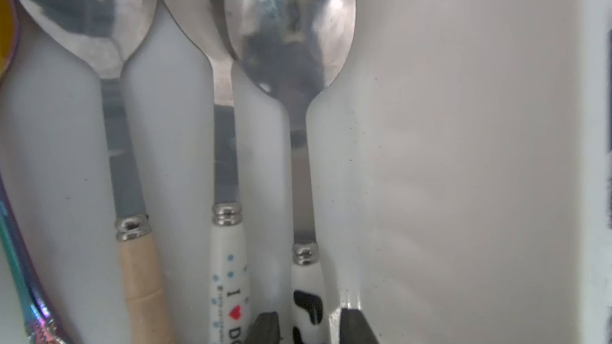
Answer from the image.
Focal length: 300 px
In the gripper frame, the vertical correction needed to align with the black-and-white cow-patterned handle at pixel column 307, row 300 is 1.0 cm up.
